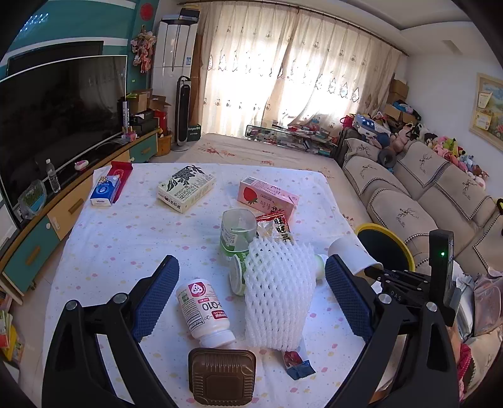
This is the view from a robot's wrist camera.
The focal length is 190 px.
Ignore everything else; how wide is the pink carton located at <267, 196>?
2.4 inches or so.
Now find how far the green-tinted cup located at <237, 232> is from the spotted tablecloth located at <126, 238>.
Looks like 8.1 inches.
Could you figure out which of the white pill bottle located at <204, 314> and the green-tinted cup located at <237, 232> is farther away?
The green-tinted cup sits farther back.
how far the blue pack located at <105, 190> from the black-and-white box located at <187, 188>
The distance is about 7.6 inches.
